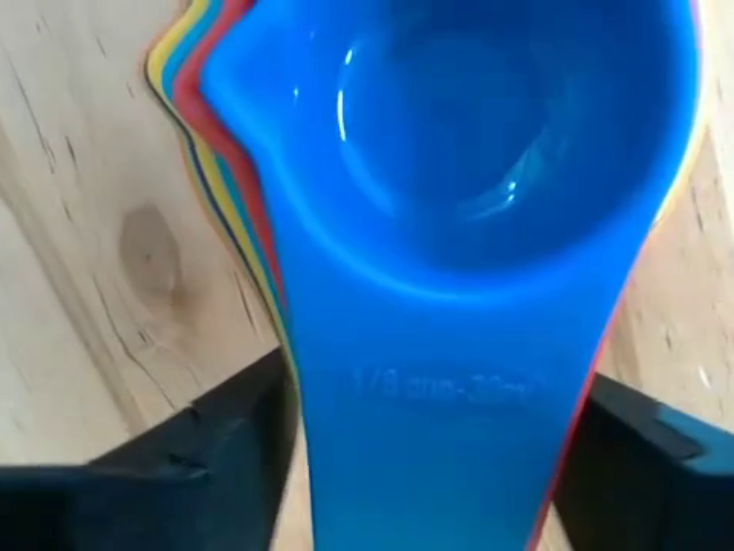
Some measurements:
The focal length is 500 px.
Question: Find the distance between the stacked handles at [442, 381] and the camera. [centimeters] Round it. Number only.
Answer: 7

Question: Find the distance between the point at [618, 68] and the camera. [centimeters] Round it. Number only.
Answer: 6

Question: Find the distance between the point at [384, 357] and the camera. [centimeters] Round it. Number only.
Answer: 7

